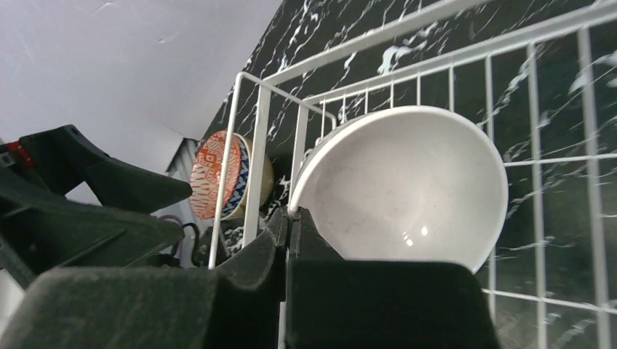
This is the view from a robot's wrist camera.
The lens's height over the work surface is 284 millimeters.
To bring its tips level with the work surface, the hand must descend 180 millimeters.
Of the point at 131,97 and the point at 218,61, the point at 131,97 is higher.
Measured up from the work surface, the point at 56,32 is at 246 millimeters.
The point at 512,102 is 0 millimeters above the work surface.
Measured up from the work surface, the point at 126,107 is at 129 millimeters.
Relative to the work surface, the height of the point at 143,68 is 130 millimeters.
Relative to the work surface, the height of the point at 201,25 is 81 millimeters.
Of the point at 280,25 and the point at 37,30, the point at 37,30 is higher.
